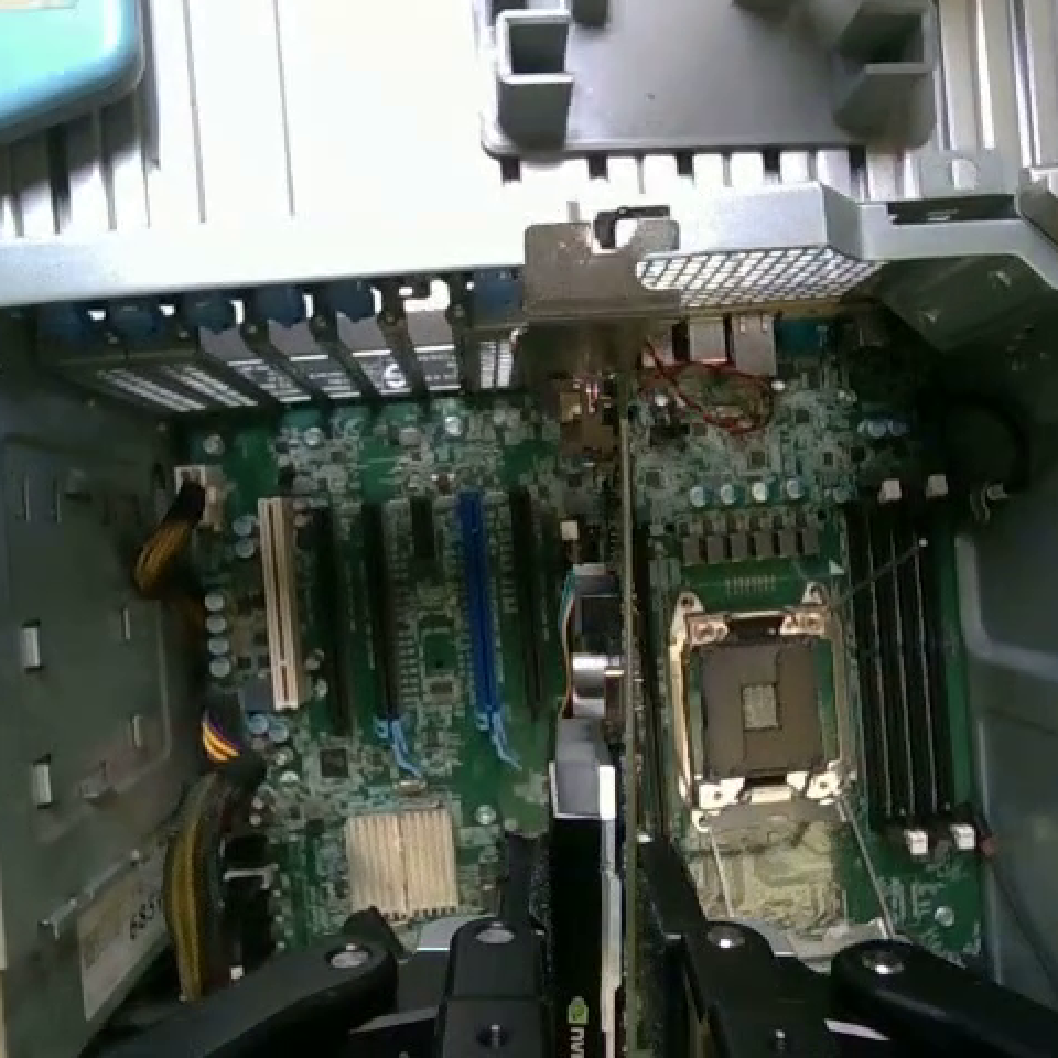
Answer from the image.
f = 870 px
Q1. Can I get the width of the gold heatsink at pixel (402,858)? (Unit: cm) Just the number.
A1. 4.4

Q2. From where this photo was taken, how far away is the gold heatsink at pixel (402,858)? (Unit: cm) Just the number.
A2. 36.0

